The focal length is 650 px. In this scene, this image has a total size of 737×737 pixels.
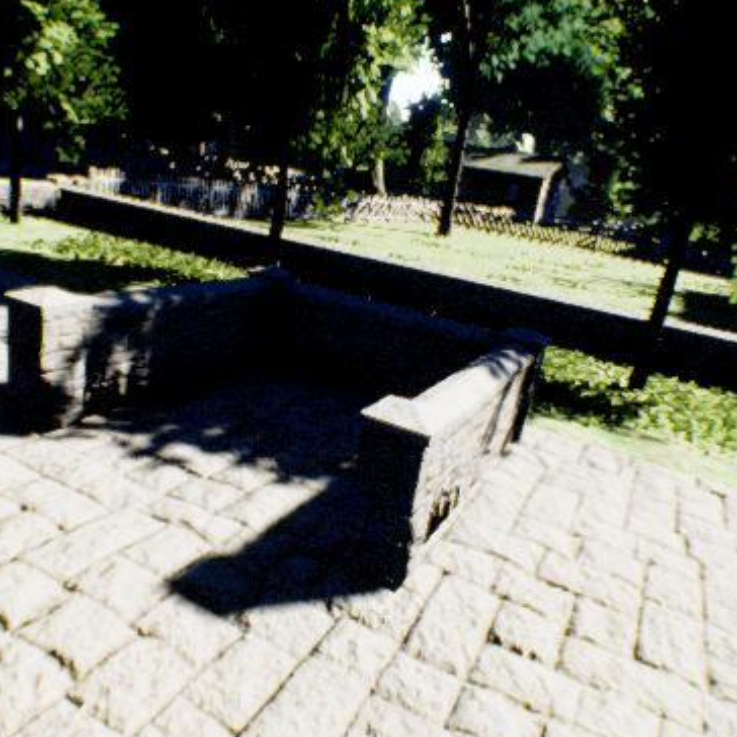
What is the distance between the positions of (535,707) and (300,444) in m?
3.09

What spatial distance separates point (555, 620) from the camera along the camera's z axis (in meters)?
3.96

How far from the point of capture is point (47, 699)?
2.81m

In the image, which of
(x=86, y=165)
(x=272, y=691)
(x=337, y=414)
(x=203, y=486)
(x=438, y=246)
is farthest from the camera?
(x=86, y=165)

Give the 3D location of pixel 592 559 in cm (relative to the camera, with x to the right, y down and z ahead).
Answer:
(162, 139, 472)

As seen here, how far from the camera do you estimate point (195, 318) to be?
6514 mm

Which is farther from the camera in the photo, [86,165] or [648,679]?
[86,165]

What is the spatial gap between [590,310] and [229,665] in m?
9.69

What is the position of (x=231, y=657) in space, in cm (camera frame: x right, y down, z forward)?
(-68, 144, 323)

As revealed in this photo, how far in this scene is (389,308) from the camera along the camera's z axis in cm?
717

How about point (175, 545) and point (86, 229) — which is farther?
point (86, 229)

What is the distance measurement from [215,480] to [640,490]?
3.88 meters

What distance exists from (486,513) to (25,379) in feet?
12.5

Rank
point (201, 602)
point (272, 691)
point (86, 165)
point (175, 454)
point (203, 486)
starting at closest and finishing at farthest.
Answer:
1. point (272, 691)
2. point (201, 602)
3. point (203, 486)
4. point (175, 454)
5. point (86, 165)

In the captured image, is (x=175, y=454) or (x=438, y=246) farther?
(x=438, y=246)

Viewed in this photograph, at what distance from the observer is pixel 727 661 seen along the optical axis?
12.7 ft

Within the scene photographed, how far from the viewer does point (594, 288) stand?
2119cm

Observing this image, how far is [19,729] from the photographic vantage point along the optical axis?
2645 mm

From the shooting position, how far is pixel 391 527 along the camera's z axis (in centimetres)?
387

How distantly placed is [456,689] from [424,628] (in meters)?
0.45

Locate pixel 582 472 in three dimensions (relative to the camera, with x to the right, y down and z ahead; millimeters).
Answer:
(2049, 1006, 6244)

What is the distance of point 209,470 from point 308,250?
362 inches

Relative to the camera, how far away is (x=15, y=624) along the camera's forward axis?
10.5ft
